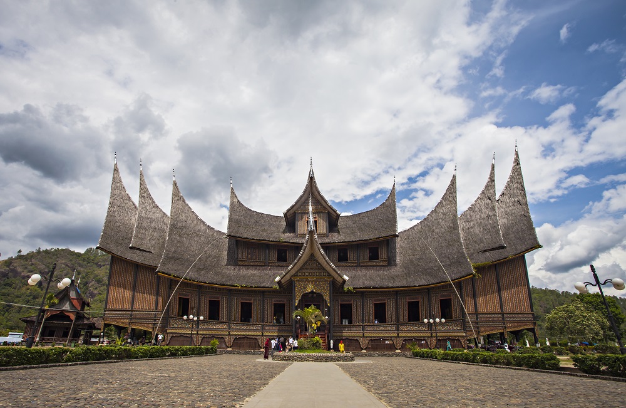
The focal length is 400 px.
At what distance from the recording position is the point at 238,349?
1025 inches

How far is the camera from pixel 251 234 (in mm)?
29859

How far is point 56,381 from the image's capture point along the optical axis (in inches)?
345

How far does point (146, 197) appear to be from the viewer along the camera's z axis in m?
29.7

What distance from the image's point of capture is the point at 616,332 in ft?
37.2

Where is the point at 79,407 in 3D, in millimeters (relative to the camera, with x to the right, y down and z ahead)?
(-3477, 3034, 5910)

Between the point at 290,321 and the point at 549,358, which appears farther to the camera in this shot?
the point at 290,321

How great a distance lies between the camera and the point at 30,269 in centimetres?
7869

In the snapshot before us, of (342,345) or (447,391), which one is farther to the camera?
(342,345)

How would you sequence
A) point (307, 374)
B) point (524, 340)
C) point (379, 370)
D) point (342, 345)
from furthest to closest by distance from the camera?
point (524, 340)
point (342, 345)
point (379, 370)
point (307, 374)

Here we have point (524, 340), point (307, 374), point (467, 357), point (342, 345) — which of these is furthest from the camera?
point (524, 340)

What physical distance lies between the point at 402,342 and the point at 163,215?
19.7m

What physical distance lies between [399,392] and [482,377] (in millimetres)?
4665

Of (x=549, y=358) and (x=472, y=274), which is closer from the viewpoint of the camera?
(x=549, y=358)

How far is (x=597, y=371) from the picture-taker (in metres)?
11.5

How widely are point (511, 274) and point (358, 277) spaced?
32.6 ft

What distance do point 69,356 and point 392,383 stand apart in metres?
10.8

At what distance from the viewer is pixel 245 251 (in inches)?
1177

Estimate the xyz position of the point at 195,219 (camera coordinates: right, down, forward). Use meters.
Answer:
(-9.31, 1.19, 31.44)

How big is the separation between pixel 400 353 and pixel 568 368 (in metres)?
12.7

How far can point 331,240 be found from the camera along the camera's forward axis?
30250 mm

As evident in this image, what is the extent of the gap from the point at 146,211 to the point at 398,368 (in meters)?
21.9

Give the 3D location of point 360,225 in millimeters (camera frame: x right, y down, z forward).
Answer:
(3863, 1767, 31969)
